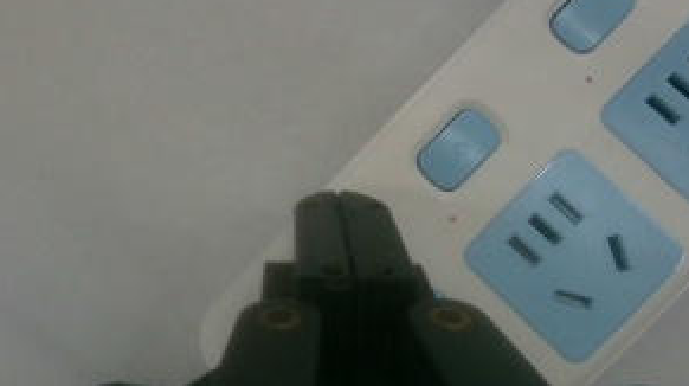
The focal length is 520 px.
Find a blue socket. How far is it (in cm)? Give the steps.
Pixel: (574, 254)
Edges: (517, 198), (632, 314)
Span in the image = √((632 - 517)² + (314 - 198)²) = 163 px
Actual span ≈ 3.4 cm
Depth = focal length × actual span / span in the image = 520 × 3.4 / 163 = 10.8 cm
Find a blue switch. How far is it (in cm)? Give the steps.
Pixel: (460, 148)
Edges: (430, 178), (487, 121)
Span in the image = √((487 - 430)² + (178 - 121)²) = 81 px
Actual span ≈ 1.8 cm
Depth = focal length × actual span / span in the image = 520 × 1.8 / 81 = 11.6 cm
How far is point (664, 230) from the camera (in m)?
0.108
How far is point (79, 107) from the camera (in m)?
0.153
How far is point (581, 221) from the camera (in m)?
0.110
